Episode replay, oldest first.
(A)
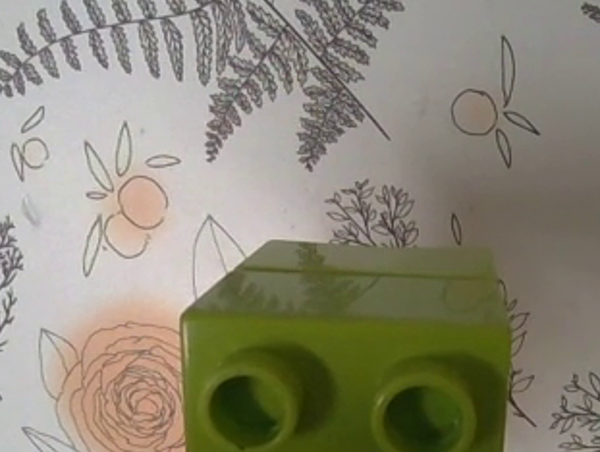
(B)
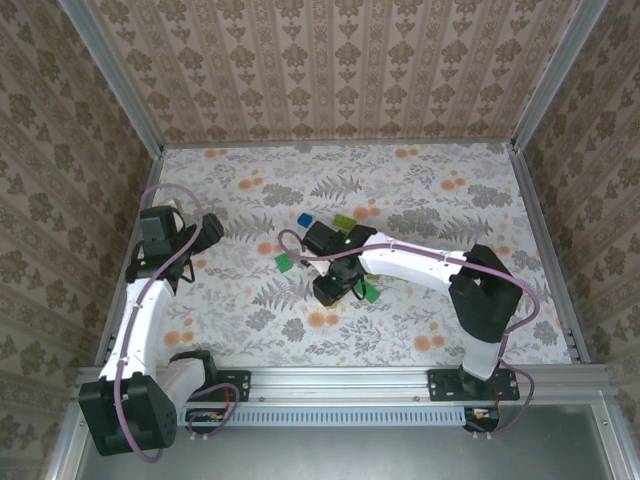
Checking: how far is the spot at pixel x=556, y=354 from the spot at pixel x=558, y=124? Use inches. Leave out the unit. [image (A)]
1.7

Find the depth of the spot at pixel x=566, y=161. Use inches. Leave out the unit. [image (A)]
5.4

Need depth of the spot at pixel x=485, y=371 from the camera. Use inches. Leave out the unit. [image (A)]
2.8

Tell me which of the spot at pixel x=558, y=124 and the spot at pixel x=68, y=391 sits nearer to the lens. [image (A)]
spot at pixel x=558, y=124

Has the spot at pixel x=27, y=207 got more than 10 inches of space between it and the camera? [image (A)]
no

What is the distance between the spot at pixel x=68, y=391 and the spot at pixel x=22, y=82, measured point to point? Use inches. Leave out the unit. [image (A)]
2.6

